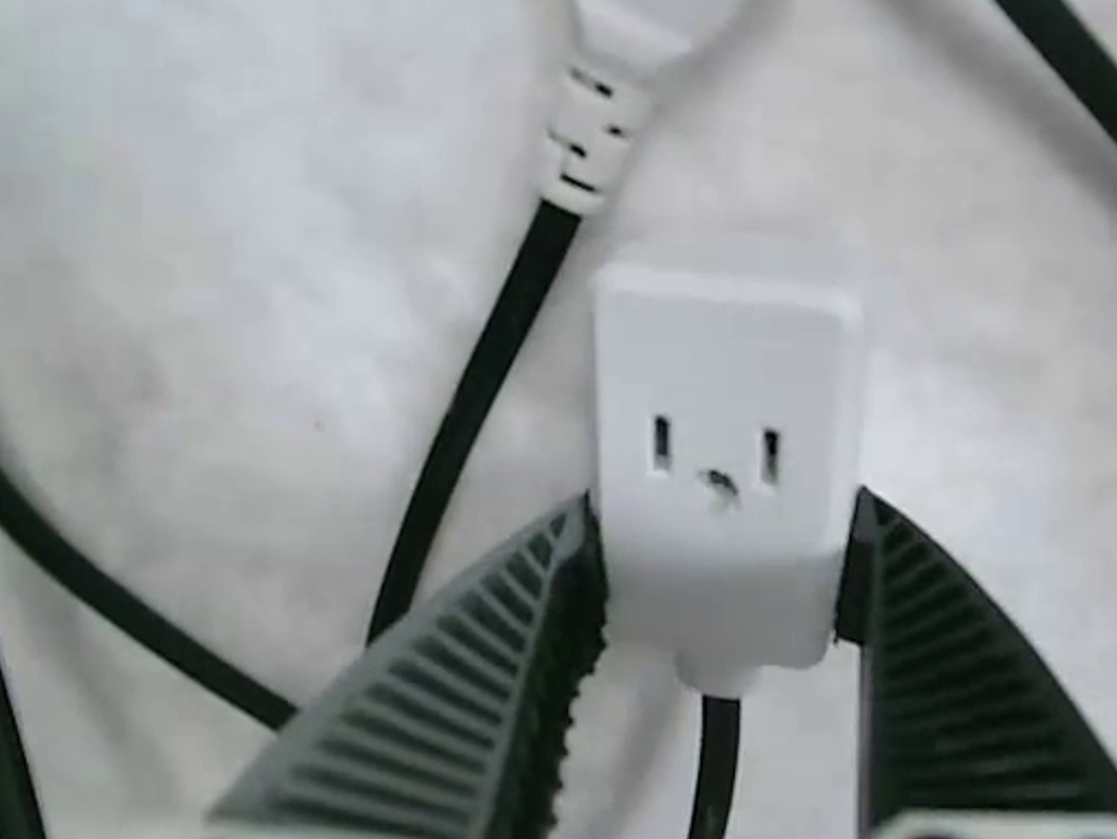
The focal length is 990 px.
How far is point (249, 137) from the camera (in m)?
0.12
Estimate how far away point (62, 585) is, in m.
0.14
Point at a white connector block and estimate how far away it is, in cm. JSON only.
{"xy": [727, 343], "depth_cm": 9.8}
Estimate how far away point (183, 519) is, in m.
0.14
